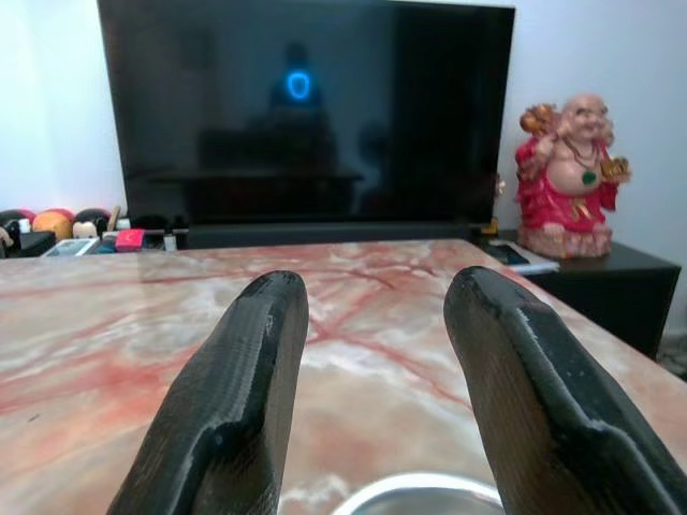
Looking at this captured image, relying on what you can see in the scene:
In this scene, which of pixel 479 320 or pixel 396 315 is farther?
pixel 396 315

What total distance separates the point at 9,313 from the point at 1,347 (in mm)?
93

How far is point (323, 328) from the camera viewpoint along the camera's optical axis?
0.467m

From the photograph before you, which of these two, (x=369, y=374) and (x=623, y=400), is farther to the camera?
(x=369, y=374)

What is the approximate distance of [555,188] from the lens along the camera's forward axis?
1255mm

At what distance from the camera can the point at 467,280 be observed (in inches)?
3.80

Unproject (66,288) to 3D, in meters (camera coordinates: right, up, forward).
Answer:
(-0.374, -0.040, 0.577)

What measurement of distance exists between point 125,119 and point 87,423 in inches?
39.24

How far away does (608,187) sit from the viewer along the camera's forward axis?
1.279 metres

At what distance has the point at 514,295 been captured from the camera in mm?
80

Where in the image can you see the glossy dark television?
[306, 113]

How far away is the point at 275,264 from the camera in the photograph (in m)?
0.673

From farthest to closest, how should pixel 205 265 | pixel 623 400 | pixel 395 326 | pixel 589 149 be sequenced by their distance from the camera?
1. pixel 589 149
2. pixel 205 265
3. pixel 395 326
4. pixel 623 400

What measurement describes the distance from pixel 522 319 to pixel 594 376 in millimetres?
13

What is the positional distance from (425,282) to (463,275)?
50.8cm

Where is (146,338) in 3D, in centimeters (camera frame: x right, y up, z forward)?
(-20.5, -8.2, 44.5)

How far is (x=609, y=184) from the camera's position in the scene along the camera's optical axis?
126.7 centimetres

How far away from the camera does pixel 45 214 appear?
1.253m
